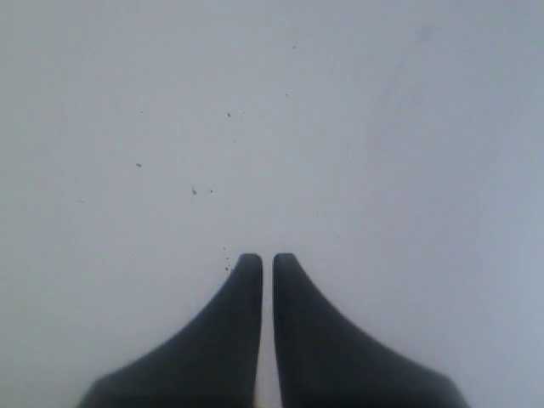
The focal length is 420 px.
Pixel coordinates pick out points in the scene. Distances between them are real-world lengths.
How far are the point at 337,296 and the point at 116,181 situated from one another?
39.0 cm

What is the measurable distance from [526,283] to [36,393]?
761mm

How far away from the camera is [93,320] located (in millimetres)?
634

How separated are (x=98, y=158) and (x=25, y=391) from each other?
35.5 cm

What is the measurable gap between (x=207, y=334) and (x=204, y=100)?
604 mm

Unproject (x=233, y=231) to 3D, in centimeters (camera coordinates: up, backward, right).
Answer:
(-7.4, -66.3, -5.8)

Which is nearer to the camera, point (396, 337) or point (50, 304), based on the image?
point (50, 304)

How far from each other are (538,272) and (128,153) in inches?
26.24

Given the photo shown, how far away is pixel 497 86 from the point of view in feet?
2.109

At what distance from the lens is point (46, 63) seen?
635mm

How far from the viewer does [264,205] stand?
660 millimetres

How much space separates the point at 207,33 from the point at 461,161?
435 millimetres

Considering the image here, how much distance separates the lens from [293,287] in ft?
0.314

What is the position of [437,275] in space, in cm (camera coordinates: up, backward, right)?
(-14.4, -66.9, 26.6)

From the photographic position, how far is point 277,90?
2.121 feet

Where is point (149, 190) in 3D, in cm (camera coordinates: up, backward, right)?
(-0.9, -65.2, -18.8)

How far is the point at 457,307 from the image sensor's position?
0.674 metres

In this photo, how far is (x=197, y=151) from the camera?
0.654 meters

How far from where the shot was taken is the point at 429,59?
0.636 meters
